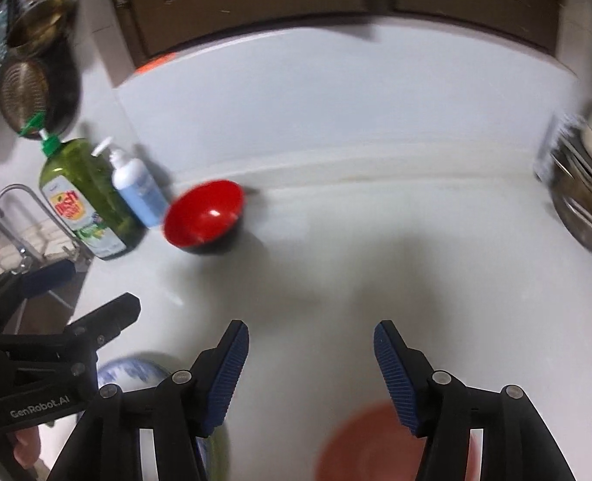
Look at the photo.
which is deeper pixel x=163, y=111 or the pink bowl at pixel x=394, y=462 Pixel x=163, y=111, by depth.
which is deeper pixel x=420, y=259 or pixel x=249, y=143 Pixel x=249, y=143, by depth.
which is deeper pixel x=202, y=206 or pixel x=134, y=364 Pixel x=202, y=206, by depth.
